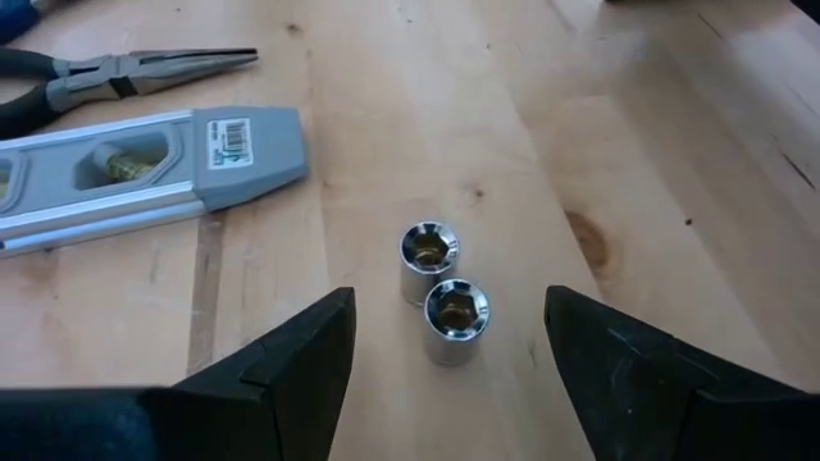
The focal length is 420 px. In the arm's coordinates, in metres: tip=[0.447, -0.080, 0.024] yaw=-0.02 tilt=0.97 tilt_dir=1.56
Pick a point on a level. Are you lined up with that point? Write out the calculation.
Level: pixel (128, 161)
Going straight down, the gripper lands at: (452, 302)
Error right in the image ≈ -0.112 m
Error up in the image ≈ 0.057 m
Image right, in the arm's axes = (cos(yaw), sin(yaw)) = (cos(-0.02), sin(-0.02)) = (1.000, -0.020)
Image up, in the arm's axes = (-sin(yaw), cos(yaw)) = (0.020, 1.000)
Move = error right · image right + error up · image up = -0.112 · (1.000, -0.020) + 0.057 · (0.020, 1.000) = (-0.111, 0.059) m
Goal = tip + move = (0.447, -0.080) + (-0.111, 0.059) = (0.336, -0.021) m
Distance to move = √((-0.111)² + 0.059²) = 0.126 m
Lined up (within 0.02 m)? 0.126 ≥ 0.02, so no
